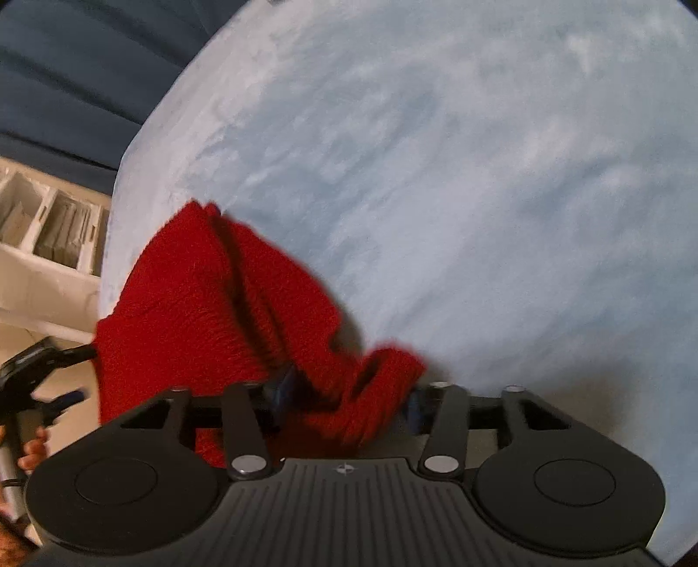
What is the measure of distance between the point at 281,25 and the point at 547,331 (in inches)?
25.86

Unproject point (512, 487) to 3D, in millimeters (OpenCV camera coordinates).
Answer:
(30, 36, 47)

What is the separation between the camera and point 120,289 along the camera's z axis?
1.555 feet

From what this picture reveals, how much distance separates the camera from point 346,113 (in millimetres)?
246

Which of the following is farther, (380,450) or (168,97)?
(168,97)

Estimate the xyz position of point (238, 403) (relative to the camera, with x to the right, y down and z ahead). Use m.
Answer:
(-0.030, 0.031, 0.085)

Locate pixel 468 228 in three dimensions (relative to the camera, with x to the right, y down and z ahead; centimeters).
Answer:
(6.3, -3.4, 15.9)

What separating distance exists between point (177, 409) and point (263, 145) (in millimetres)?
304

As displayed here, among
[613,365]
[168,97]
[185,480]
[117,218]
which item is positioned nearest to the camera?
[185,480]

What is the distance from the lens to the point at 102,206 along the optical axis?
1057 mm

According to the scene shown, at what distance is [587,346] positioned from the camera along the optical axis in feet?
0.359

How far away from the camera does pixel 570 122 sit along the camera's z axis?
13.1cm

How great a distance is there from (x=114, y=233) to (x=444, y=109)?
0.825m

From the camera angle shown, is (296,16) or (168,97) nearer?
(296,16)

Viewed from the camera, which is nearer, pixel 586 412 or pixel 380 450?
pixel 586 412

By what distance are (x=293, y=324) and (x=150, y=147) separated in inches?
34.23

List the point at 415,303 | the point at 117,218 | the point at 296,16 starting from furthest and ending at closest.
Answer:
the point at 117,218, the point at 296,16, the point at 415,303

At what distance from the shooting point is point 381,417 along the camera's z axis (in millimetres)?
120

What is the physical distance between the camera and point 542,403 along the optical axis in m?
0.078

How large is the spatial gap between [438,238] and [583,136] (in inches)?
4.12

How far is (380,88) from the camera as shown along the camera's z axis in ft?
0.757

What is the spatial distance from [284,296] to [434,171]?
11.8 centimetres

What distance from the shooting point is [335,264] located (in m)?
0.208
